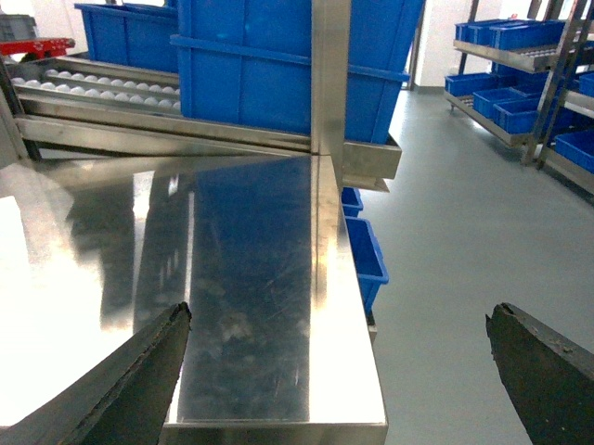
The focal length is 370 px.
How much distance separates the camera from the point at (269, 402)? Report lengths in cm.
I'd say 27 centimeters.
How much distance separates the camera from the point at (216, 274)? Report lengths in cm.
I'd say 41 centimeters.
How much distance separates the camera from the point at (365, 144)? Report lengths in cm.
I'd say 80 centimeters.
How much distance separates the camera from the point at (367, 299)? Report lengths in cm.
I'd say 108 centimeters.
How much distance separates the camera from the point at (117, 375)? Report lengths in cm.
I'd say 7 centimeters.
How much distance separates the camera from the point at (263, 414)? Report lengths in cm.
I'd say 27 centimeters.
